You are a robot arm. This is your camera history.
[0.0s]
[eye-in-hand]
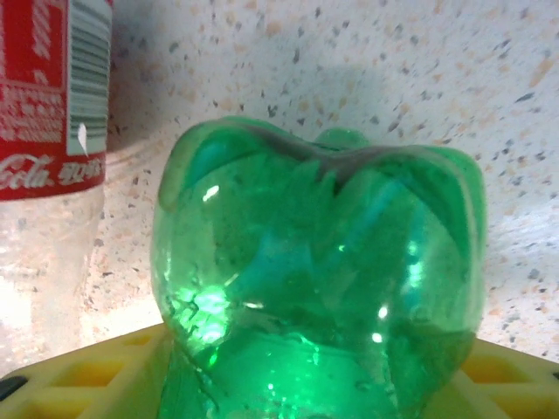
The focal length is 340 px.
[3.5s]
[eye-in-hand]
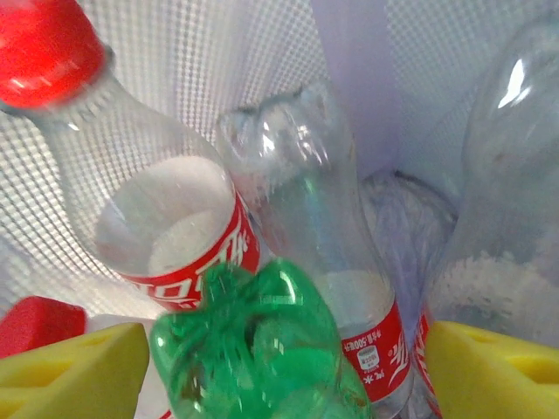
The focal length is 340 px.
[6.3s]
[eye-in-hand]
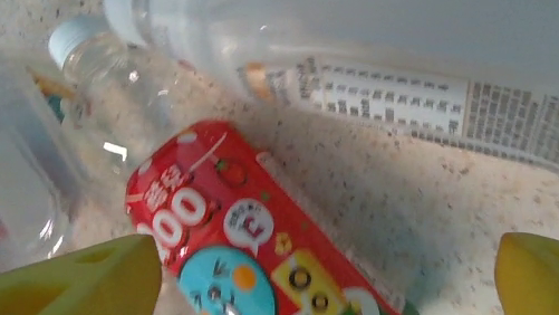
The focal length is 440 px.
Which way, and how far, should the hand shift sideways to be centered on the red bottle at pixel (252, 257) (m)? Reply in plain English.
To line the gripper up with the red bottle at pixel (252, 257), it needs to move 0.025 m to the left.
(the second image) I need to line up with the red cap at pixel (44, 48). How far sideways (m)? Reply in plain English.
The TCP must translate sideways to align with the red cap at pixel (44, 48), by 0.053 m to the left.
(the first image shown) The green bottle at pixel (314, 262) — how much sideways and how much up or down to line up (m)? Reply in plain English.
The planar move that aligns the end effector with the green bottle at pixel (314, 262) is 0.005 m to the right and 0.037 m up.
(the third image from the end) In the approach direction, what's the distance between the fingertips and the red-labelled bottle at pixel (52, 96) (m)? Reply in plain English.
The remaining forward travel before the fingers are even with the red-labelled bottle at pixel (52, 96) is 0.005 m.
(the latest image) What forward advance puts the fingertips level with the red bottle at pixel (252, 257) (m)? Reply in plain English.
Along the tool axis, the red bottle at pixel (252, 257) sits beyond the tool tip by 0.042 m.
